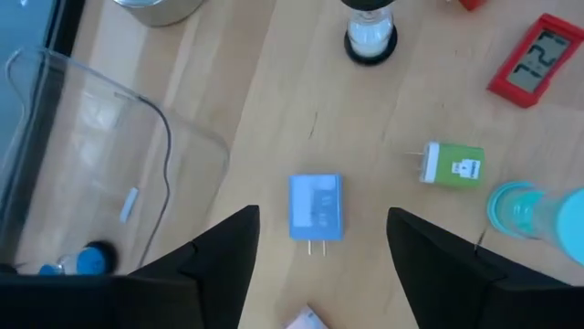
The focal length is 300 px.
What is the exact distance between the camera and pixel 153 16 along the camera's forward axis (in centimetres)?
30.9

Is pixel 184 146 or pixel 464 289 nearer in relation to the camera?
pixel 464 289

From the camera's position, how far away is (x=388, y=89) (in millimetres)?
265

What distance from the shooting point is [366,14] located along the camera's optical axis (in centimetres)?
20.4

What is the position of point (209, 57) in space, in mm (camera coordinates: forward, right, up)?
(310, -90, 116)

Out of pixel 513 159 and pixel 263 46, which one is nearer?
pixel 513 159

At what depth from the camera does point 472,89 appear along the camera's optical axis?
248 millimetres

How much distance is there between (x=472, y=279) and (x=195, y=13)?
34.8cm

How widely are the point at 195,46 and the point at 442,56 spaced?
0.800 feet

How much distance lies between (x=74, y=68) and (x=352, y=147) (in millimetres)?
348

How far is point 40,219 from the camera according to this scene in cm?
36.0

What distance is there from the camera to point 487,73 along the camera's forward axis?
24.5 centimetres

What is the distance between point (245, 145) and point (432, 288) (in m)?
0.242

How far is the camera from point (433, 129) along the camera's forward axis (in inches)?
10.01

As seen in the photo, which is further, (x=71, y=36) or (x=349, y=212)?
(x=71, y=36)

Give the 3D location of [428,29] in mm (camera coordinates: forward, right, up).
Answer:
(258, 118, 121)

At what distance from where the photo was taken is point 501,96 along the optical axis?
242mm

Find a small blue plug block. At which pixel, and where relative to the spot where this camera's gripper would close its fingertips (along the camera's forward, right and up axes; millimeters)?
(318, 206), offset (138, 9, -13)
